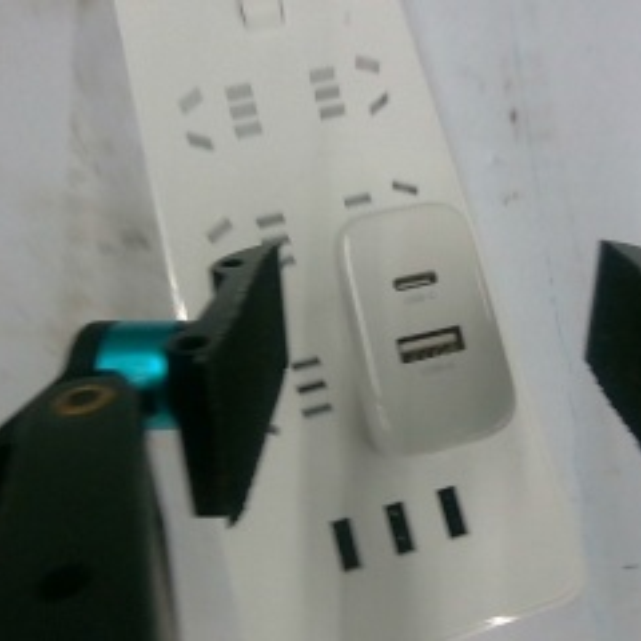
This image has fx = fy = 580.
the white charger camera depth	15.6 centimeters
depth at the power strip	14.6 centimeters
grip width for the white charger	3.8 centimeters
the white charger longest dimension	6.7 centimeters
